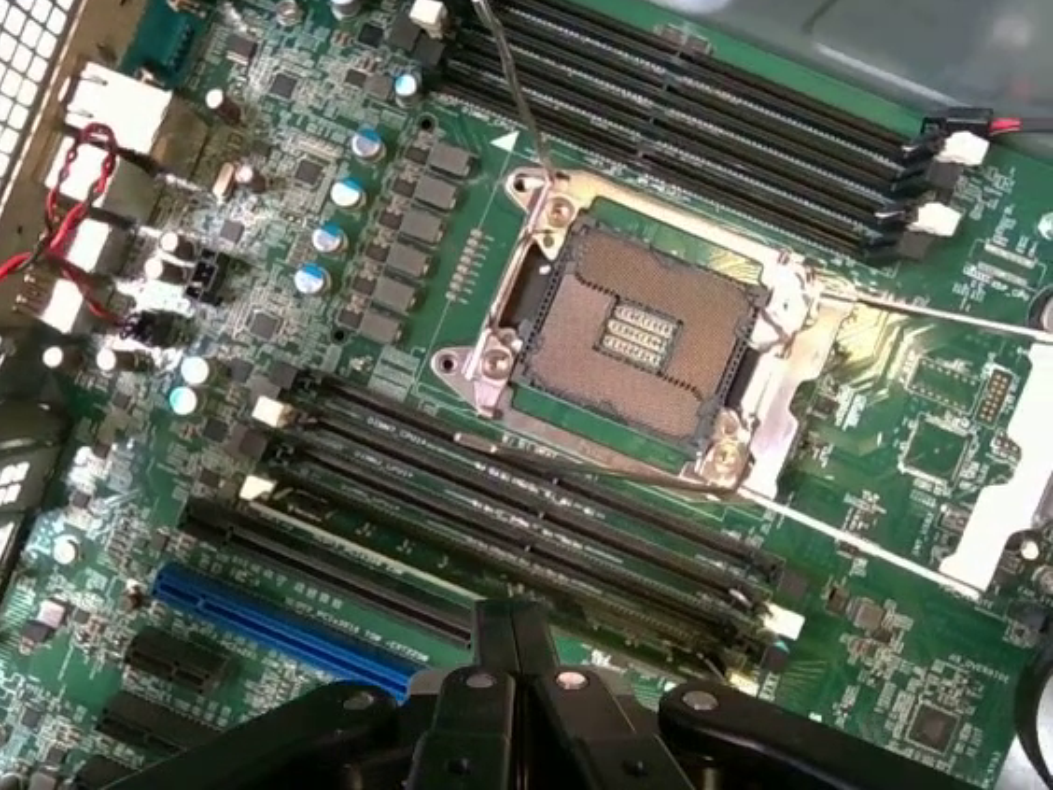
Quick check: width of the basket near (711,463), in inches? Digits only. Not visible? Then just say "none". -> none
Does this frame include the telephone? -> no
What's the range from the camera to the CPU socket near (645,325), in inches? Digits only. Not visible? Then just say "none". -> 8
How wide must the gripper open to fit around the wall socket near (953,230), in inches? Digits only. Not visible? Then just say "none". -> none
